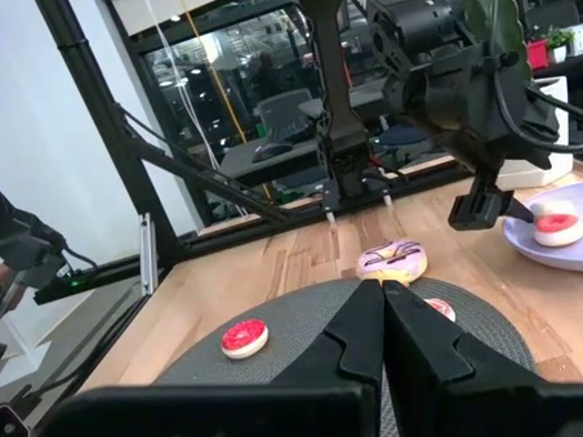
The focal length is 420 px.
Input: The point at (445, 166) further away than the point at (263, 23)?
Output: No.
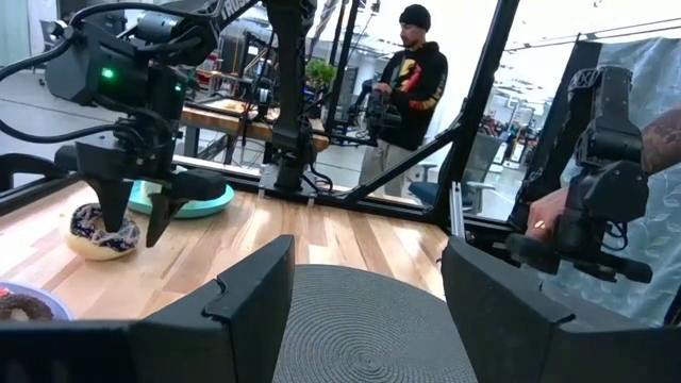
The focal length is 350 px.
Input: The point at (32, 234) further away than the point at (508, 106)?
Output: No.
